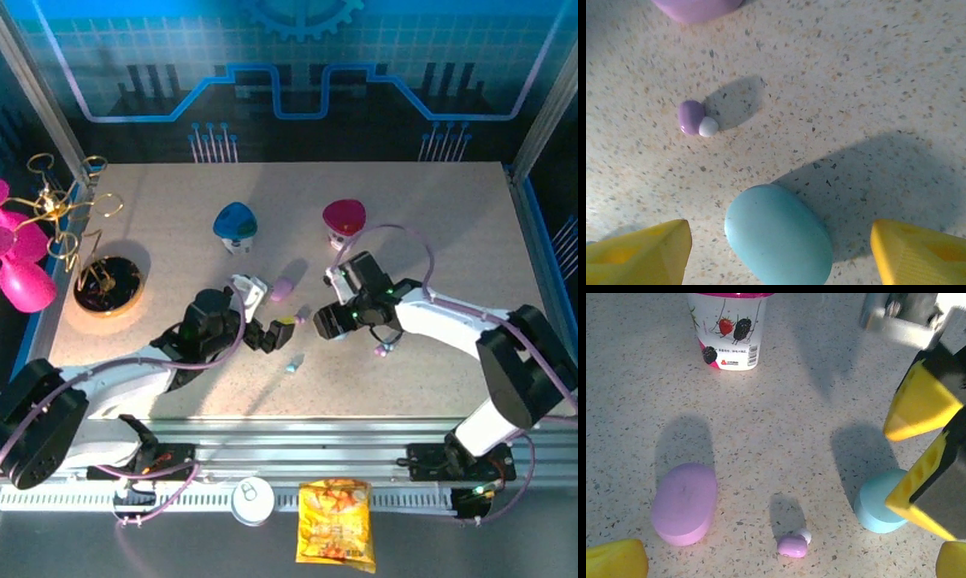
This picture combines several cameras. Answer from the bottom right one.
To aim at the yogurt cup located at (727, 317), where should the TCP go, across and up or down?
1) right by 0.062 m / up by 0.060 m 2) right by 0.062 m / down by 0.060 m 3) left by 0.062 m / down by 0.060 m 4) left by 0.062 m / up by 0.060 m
4
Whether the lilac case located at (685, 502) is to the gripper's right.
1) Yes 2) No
2
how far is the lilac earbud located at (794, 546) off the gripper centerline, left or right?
Right by 0.003 m.
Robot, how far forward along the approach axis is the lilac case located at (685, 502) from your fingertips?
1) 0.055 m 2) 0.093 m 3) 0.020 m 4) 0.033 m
2
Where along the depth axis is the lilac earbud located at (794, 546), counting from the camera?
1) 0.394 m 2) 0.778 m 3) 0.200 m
3
